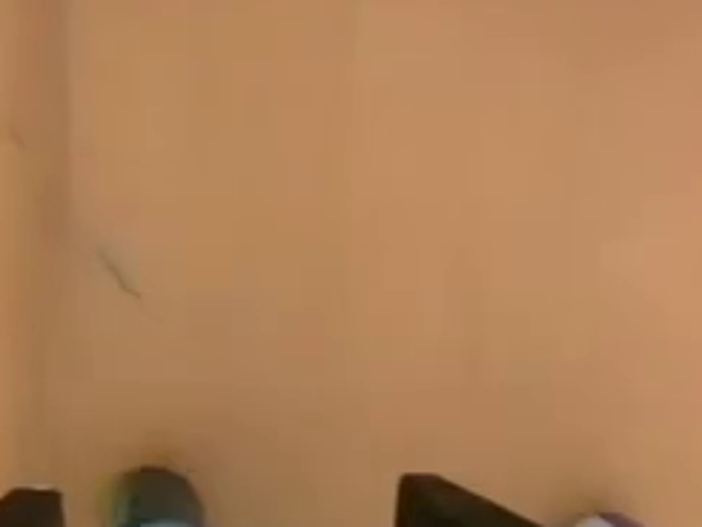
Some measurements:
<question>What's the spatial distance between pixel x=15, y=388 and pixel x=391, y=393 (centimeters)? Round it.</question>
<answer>7</answer>
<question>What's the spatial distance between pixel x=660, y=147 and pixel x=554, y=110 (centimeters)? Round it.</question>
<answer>2</answer>
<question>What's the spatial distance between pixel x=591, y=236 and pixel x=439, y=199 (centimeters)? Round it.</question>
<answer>3</answer>
